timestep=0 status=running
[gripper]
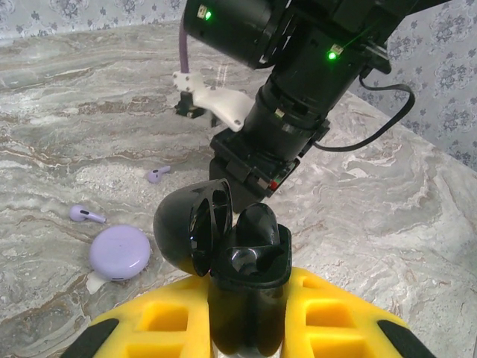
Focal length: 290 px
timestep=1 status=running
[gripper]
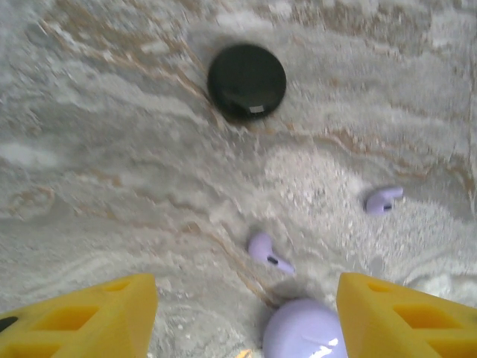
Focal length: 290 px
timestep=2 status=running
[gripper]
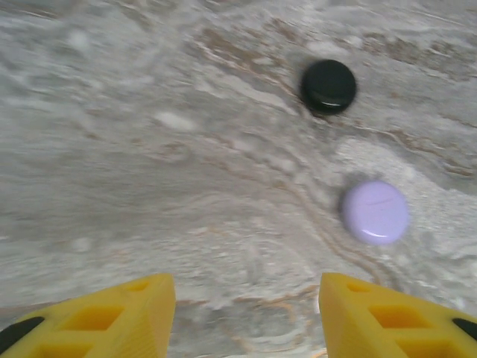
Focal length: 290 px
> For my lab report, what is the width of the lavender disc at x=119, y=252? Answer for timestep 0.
0.050 m
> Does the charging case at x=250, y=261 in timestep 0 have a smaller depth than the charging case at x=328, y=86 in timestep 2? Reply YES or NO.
YES
